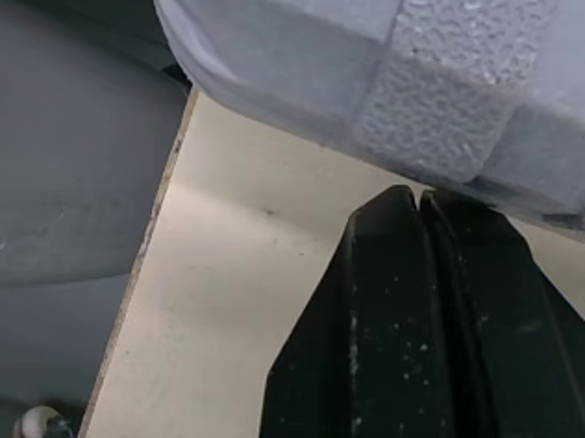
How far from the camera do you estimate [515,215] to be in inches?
3.05

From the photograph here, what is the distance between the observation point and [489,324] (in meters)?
0.063

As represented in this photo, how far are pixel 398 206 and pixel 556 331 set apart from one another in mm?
22

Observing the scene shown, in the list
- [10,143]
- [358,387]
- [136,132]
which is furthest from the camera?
[136,132]

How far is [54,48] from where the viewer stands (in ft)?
0.722

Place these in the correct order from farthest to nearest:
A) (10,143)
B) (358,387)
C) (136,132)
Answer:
(136,132), (10,143), (358,387)

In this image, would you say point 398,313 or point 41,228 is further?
point 41,228

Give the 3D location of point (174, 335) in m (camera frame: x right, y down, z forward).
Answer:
(-0.018, 0.018, 0.117)

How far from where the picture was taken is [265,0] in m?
0.066

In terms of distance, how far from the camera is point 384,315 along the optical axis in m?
0.064

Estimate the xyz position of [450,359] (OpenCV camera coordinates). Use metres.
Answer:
(0.014, 0.013, 0.065)

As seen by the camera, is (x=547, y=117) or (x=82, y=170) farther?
(x=82, y=170)

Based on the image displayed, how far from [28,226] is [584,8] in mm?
187

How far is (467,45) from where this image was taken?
0.211 ft

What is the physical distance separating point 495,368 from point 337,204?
55 mm

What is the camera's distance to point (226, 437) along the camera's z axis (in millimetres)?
120

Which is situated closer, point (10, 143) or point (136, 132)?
point (10, 143)

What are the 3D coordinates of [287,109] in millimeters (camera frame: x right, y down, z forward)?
(0, -11, 76)

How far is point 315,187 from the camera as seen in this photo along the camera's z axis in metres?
0.112

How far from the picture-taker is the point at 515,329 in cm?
6.2

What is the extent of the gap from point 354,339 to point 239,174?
0.054 m
